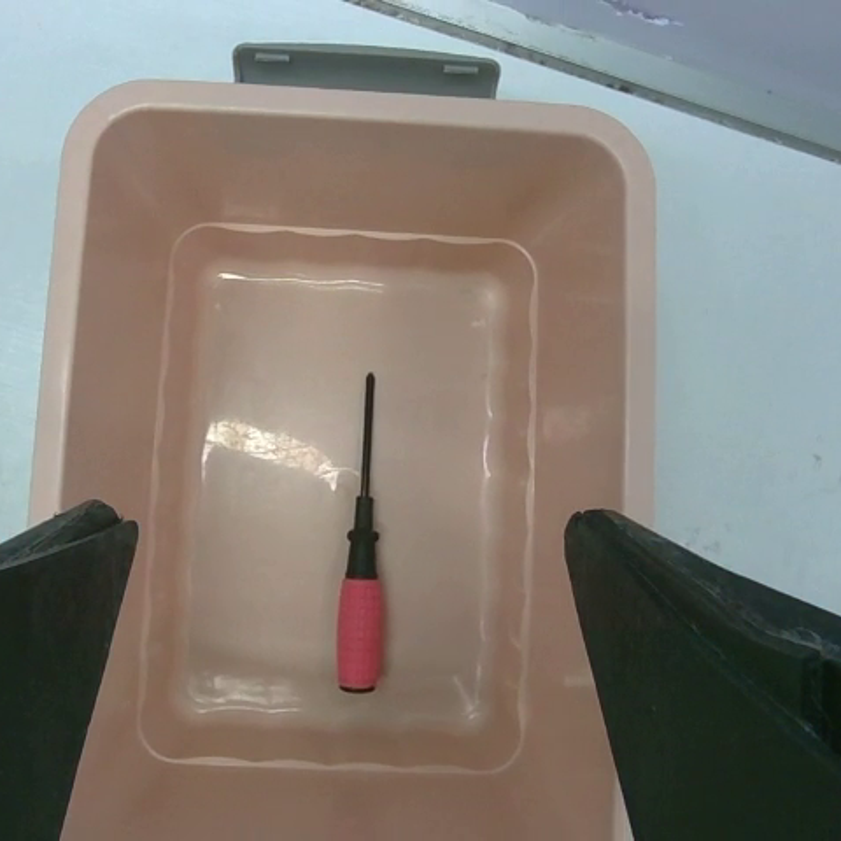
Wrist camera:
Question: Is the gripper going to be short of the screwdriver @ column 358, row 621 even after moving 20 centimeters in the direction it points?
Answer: no

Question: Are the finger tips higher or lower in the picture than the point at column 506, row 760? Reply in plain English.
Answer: In the picture, the finger tips appear higher than the point at column 506, row 760.

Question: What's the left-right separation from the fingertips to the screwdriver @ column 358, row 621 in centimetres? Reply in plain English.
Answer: 0.2 centimeters to the right to line up with the screwdriver @ column 358, row 621.

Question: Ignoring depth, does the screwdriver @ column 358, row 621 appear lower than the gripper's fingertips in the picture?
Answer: Yes.

